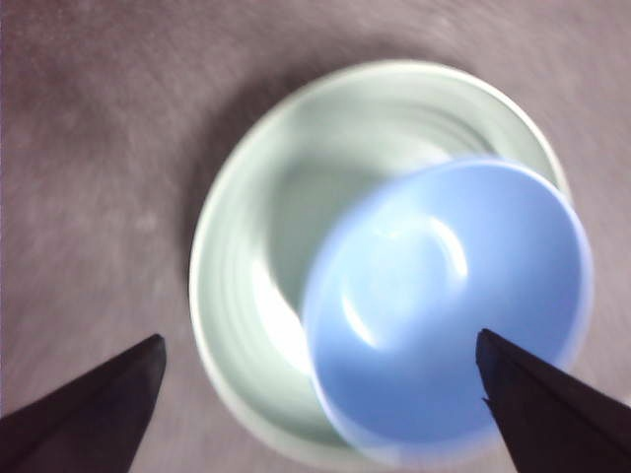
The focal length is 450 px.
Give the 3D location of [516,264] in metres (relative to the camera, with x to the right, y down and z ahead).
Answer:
(0.097, 0.014, 0.225)

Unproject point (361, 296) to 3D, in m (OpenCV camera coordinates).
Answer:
(0.020, 0.032, 0.238)

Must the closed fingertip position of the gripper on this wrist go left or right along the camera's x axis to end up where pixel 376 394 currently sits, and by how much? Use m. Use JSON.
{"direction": "right", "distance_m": 0.025}

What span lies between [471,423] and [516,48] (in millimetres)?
195

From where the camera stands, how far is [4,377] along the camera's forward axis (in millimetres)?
200

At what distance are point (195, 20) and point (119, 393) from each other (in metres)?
0.160

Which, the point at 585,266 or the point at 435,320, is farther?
the point at 435,320

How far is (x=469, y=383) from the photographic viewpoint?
0.226m

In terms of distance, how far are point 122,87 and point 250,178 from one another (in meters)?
0.066

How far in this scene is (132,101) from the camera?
0.194m

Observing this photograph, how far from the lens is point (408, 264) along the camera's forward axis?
24.3 cm

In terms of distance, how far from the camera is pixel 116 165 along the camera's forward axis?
0.646 feet

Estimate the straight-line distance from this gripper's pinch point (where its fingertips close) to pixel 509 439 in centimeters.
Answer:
4.9

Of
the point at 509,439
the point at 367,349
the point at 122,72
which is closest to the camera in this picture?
the point at 509,439

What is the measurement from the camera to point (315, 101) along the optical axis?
197mm

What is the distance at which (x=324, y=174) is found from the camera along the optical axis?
0.224m

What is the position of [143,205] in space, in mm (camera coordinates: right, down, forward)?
(-81, -14, 203)

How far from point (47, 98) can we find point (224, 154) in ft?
0.242

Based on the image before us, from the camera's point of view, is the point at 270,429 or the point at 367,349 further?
the point at 367,349

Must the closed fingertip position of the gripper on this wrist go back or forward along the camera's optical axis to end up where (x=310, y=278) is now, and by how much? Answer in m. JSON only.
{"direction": "forward", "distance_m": 0.094}

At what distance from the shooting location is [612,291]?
0.296 m

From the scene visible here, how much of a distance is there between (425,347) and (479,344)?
0.414 ft

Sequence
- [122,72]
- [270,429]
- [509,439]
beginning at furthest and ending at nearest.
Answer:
[270,429]
[122,72]
[509,439]

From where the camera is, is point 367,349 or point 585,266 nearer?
point 585,266

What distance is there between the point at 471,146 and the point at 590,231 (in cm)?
10.9

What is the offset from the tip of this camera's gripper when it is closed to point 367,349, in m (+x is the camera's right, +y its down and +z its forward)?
(0.023, 0.030, 0.114)

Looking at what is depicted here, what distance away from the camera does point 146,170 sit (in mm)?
201
